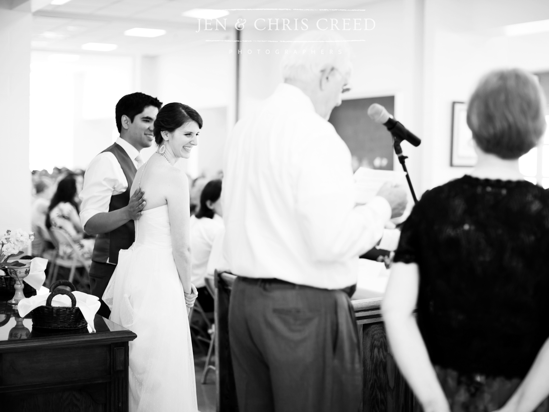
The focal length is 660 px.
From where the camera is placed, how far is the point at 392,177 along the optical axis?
182 cm

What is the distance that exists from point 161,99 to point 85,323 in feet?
27.2

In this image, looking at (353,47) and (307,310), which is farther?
(353,47)

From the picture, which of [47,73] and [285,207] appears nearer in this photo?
[285,207]

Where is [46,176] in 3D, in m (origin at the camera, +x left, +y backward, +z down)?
(3.30, -9.67, -0.43)

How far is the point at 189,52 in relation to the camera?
9733mm

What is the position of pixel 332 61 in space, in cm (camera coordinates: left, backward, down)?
(-14, -163, -36)

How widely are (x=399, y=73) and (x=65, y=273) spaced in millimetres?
4000

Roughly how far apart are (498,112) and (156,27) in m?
7.33

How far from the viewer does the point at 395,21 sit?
6629 millimetres

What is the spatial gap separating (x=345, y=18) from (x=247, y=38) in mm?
1552

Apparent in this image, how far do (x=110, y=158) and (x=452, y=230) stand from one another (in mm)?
1973

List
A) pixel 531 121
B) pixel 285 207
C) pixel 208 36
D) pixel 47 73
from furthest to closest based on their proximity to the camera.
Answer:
pixel 47 73, pixel 208 36, pixel 285 207, pixel 531 121

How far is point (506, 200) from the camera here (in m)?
1.32

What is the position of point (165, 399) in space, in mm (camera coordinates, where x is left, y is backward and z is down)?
(427, -2615, 759)

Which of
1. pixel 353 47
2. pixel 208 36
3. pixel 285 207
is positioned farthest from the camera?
pixel 208 36

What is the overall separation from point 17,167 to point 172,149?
9.97 ft

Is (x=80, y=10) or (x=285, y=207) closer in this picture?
(x=285, y=207)

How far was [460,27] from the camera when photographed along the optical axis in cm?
622

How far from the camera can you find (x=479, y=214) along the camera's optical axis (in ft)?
4.36

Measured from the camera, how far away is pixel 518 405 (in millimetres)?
1345

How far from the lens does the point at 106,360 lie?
227cm

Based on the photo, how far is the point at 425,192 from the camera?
4.67 ft
